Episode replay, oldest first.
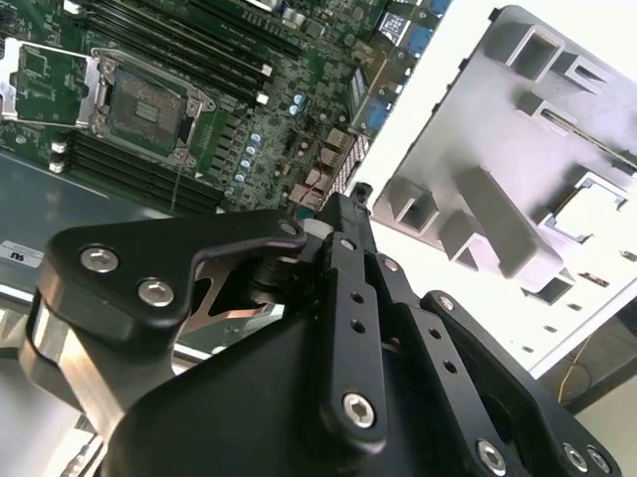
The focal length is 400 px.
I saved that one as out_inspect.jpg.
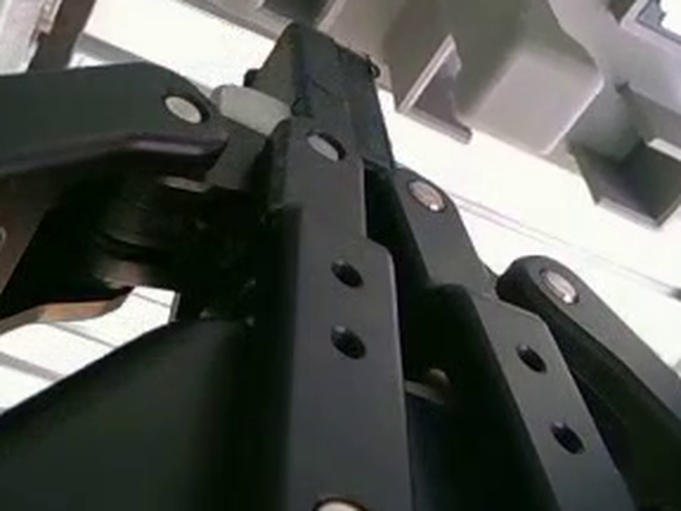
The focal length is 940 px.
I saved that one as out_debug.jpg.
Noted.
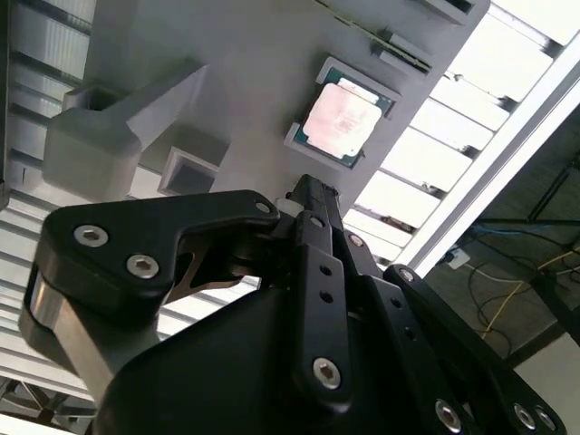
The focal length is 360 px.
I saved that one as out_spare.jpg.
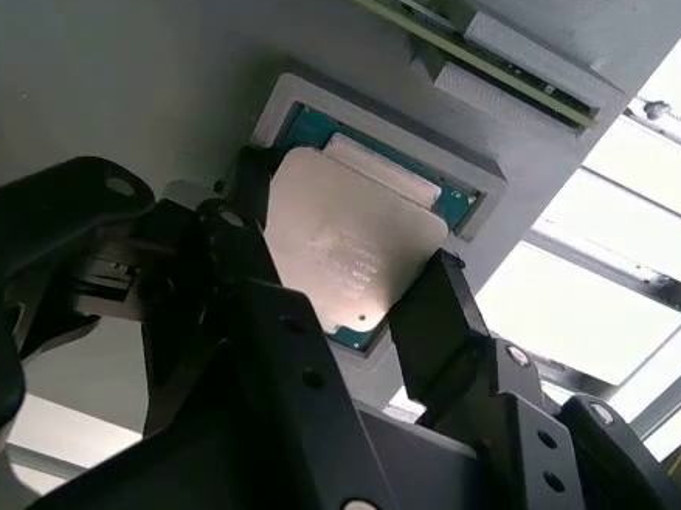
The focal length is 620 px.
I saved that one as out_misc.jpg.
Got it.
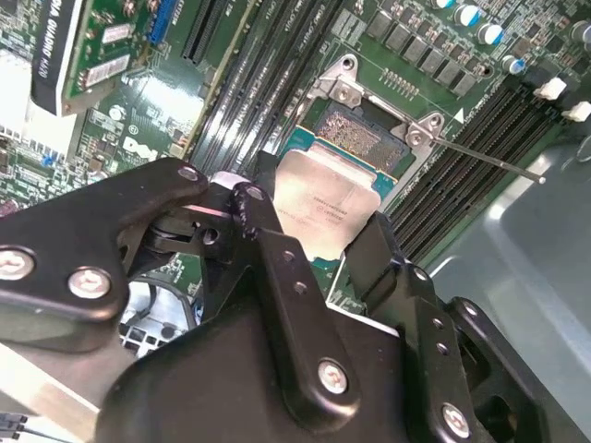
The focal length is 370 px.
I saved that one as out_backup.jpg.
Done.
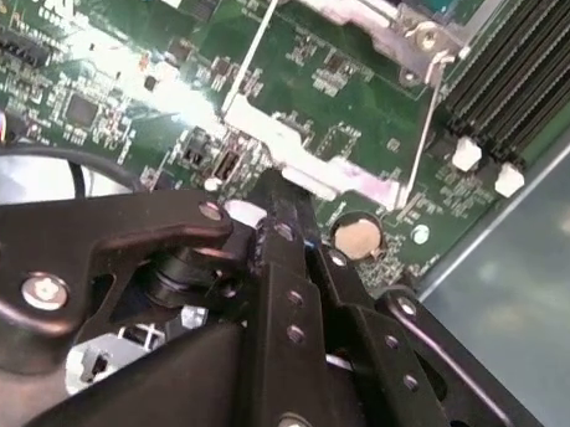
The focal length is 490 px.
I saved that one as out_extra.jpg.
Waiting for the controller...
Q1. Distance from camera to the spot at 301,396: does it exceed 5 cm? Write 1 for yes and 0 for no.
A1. 1

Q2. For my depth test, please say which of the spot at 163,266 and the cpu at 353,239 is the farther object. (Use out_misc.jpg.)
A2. cpu at 353,239

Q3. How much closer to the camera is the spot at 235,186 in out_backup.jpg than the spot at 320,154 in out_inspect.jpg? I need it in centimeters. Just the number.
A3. 21.8

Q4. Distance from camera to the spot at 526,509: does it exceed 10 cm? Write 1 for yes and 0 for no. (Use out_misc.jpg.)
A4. 0

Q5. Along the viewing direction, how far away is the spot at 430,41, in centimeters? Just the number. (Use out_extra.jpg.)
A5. 17.2

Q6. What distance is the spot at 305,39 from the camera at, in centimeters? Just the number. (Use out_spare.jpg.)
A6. 22.9

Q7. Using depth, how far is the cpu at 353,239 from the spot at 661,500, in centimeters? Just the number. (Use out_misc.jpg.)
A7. 7.8

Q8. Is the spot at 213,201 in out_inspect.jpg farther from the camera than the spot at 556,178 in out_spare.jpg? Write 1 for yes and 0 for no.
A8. 0

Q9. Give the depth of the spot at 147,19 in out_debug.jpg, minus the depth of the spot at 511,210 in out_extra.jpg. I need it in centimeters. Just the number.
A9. 17.1

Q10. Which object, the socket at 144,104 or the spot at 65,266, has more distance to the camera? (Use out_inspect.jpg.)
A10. socket at 144,104

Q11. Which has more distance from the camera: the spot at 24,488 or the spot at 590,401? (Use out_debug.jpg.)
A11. spot at 590,401

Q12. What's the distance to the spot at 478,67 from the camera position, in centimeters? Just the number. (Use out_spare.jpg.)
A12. 23.9

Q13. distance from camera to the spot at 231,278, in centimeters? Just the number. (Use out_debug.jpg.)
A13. 11.0

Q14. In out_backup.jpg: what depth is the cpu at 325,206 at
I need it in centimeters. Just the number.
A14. 14.2

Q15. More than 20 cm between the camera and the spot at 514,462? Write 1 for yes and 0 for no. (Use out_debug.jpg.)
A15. 0

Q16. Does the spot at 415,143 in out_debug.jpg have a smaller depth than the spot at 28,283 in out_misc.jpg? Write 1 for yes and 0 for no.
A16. 0

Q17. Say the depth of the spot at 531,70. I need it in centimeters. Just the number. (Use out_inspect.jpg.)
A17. 29.0

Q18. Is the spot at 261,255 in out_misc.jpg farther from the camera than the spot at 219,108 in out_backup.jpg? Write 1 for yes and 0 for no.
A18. 0

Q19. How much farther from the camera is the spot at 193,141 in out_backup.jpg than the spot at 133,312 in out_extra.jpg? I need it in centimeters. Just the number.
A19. 10.2

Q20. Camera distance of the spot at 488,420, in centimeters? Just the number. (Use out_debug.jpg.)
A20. 9.1

